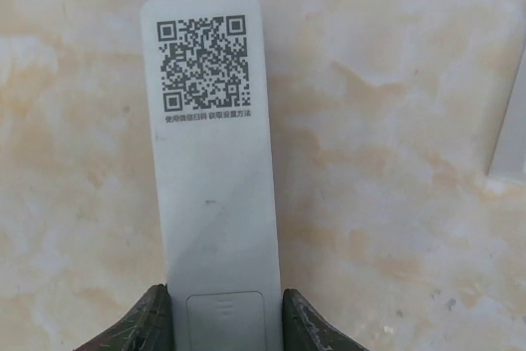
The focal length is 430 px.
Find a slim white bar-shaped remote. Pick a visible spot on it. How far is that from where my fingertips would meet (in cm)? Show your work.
Where the fingertips would meet: pixel (229, 297), depth ≈ 14.9 cm
Slim white bar-shaped remote: pixel (201, 30), depth ≈ 12.2 cm
Forward = object depth − fingertip depth = 12.2 − 14.9 = -2.7 cm
Right of the fingertips ≈ -0.7 cm
Down from the fingertips ≈ -7.9 cm
Straight-line distance = √(forward² + right² + down²) = √((-2.7)² + (-0.7)² + (-7.9)²) = 8.4 cm
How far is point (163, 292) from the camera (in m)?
0.132
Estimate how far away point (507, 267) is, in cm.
15.9
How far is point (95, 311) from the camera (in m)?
0.172
